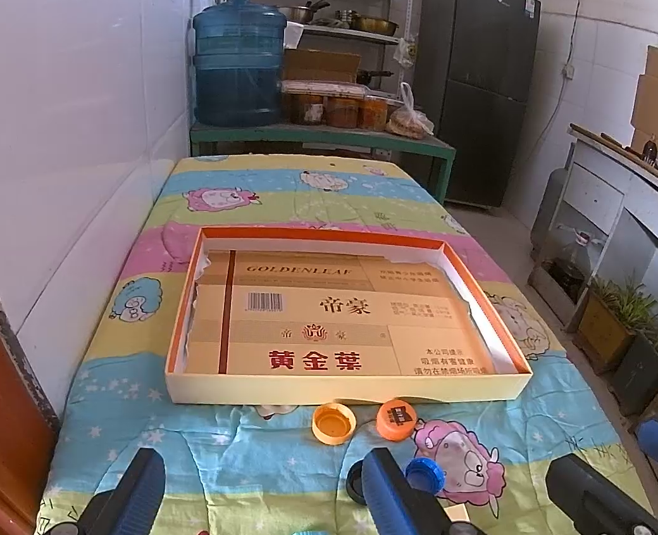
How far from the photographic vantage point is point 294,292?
1.246 feet

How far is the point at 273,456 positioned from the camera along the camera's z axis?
0.23 m

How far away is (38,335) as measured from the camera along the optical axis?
0.719 feet

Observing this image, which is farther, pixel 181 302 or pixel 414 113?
pixel 414 113

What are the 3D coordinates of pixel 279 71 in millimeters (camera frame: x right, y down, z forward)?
(-120, -602, 1070)

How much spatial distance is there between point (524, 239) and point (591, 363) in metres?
1.06

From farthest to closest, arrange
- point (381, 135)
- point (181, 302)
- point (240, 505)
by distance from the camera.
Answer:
1. point (381, 135)
2. point (181, 302)
3. point (240, 505)

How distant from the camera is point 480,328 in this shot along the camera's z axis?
39.0 centimetres

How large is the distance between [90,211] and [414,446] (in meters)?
0.36

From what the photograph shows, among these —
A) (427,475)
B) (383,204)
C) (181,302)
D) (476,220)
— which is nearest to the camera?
(427,475)

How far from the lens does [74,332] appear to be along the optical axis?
0.915 ft

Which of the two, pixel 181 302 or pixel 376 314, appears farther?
pixel 376 314

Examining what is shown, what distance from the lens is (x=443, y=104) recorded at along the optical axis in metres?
1.97

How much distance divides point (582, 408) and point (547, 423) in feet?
0.21

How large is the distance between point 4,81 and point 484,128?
2.34 meters

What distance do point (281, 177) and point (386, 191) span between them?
0.20 meters

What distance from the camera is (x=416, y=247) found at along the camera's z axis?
0.48 meters

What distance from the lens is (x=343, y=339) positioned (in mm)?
341

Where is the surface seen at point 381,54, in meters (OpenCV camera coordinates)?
(0.377, -1.371, 2.198)

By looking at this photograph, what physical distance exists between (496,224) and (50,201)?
2.36 metres

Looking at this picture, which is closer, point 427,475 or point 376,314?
point 427,475

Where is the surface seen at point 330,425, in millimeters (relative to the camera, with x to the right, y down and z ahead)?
(3, 112, 261)

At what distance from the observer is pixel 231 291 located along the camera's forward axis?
368 mm
